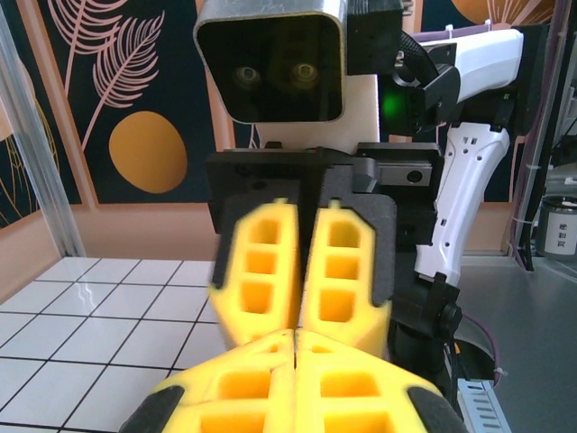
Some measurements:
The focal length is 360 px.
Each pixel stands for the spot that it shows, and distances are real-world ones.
> Next, the distance between the spot at [230, 325] and the spot at [162, 174]. Reply in plain English.
Close to 73.7cm.
> How far is the spot at [39, 62] from where the picture was taken? Reply in plain English.
71.4cm from the camera.
> Is the spot at [131, 272] nearer the camera than the spot at [362, 173], or is it the reverse? Reply in plain English.
That would be the spot at [362, 173].
> Out of the spot at [162, 174] and the spot at [230, 325], which one is the farther away? Reply in plain English.
The spot at [162, 174], by depth.
> What's the straight distance from the spot at [131, 272] over to the spot at [39, 62]? Reply in plain English.
Somewhere around 46.4cm.
